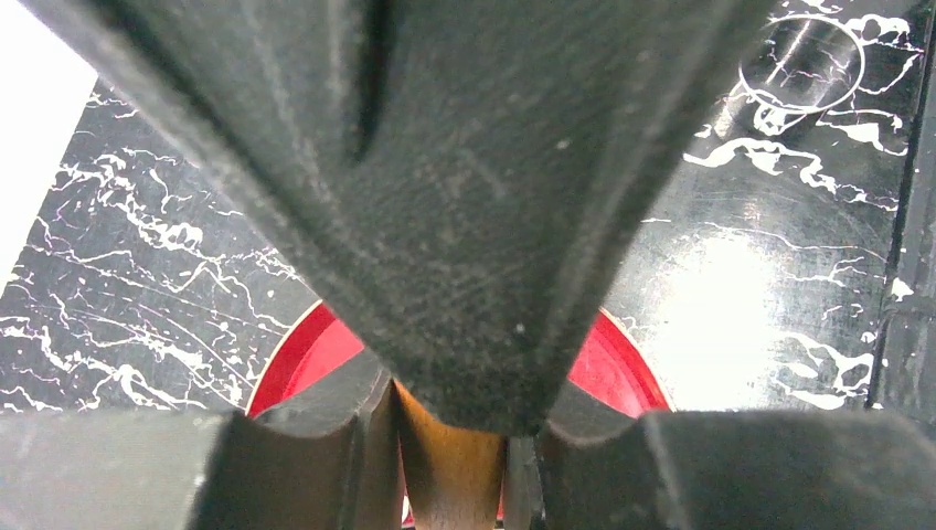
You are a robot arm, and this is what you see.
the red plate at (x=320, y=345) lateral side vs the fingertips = left
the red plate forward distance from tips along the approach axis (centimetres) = 10.6
